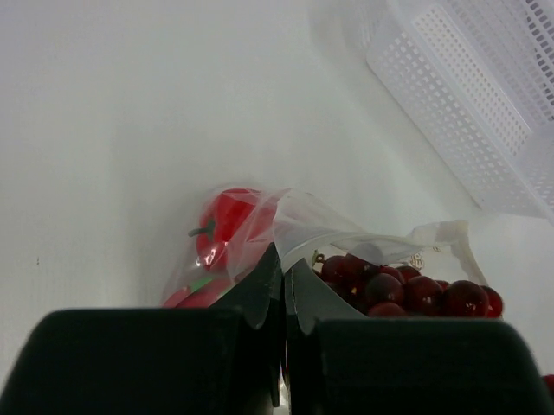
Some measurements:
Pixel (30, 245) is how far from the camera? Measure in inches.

11.0 inches.

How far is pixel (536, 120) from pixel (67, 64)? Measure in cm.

64.3 centimeters.

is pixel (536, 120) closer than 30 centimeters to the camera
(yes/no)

No.

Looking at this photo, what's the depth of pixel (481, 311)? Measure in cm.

15.9 centimeters.

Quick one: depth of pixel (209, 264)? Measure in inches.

12.1 inches.

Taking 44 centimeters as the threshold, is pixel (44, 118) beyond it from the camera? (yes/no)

No.

